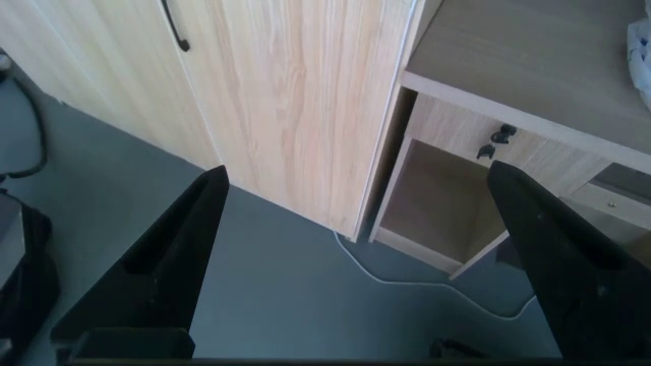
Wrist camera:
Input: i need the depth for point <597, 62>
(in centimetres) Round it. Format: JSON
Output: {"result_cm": 50}
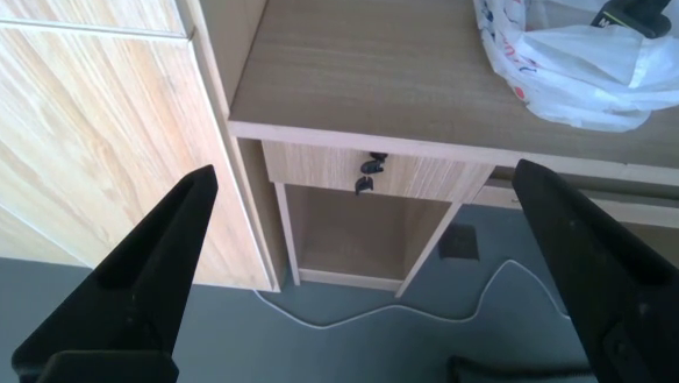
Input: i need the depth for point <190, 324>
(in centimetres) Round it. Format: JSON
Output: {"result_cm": 95}
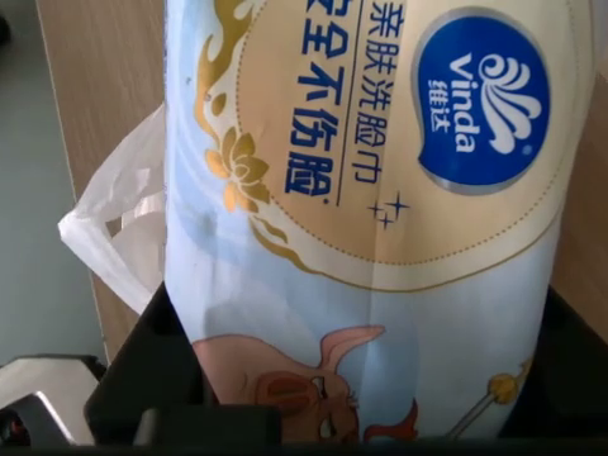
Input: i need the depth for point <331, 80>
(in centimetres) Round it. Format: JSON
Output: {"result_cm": 6}
